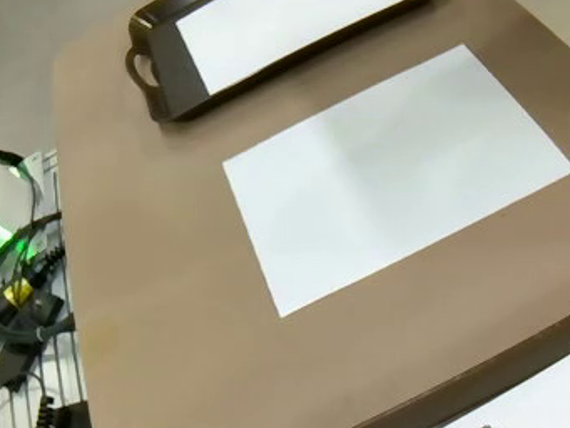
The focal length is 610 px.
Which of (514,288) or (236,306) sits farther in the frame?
(236,306)

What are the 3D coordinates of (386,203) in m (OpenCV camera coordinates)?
(0.092, -0.010, 0.543)

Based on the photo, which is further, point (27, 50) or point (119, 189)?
point (27, 50)

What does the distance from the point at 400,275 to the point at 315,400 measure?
0.413 ft

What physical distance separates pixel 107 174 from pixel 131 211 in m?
0.08

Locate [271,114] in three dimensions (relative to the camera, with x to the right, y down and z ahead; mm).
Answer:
(-15, -111, 666)

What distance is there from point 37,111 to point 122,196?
8.077 feet

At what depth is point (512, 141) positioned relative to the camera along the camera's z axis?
0.53 m

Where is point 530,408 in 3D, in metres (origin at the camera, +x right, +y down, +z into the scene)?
(0.177, 0.138, 0.394)

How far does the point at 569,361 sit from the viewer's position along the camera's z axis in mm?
402

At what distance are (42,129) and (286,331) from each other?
2560 mm

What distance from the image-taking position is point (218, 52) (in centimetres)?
76.6

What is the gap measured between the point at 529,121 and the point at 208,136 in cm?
35.1

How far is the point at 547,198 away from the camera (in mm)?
486

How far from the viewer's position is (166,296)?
0.57m

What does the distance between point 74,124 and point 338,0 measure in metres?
0.40

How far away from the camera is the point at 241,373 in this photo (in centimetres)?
49.6

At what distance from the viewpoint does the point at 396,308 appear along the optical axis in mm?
479

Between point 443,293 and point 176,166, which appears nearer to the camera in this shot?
point 443,293

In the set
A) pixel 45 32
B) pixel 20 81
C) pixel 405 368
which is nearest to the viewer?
pixel 405 368

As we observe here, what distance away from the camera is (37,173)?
1.00 meters

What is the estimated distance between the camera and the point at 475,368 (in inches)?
16.09

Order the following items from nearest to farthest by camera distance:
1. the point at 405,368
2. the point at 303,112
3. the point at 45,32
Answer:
the point at 405,368 → the point at 303,112 → the point at 45,32
